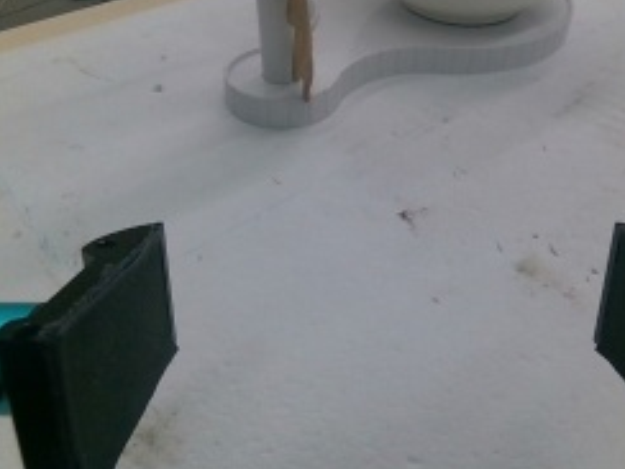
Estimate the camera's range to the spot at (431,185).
23.8 cm
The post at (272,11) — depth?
24.9 cm
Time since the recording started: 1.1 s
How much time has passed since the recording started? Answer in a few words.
1.1 seconds
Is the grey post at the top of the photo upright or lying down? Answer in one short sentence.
The grey post is standing upright.
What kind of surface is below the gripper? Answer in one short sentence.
It is a white surface with some dirt and dark specks on it.
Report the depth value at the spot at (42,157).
25.1 cm
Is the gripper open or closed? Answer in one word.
Open
